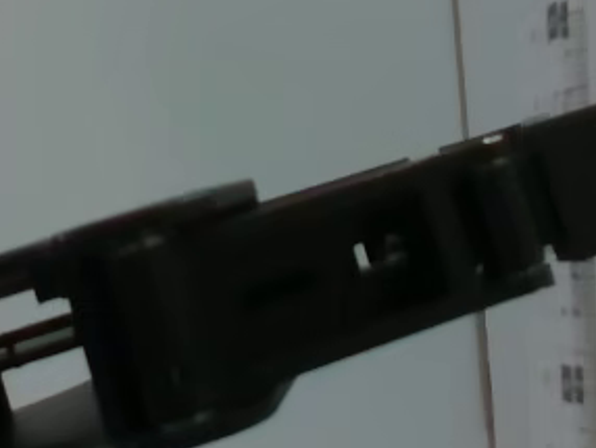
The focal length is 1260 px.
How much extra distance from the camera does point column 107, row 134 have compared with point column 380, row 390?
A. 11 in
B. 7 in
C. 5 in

C

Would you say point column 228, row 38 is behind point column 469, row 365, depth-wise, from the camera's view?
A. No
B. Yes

B

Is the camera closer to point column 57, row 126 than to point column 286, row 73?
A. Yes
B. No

B

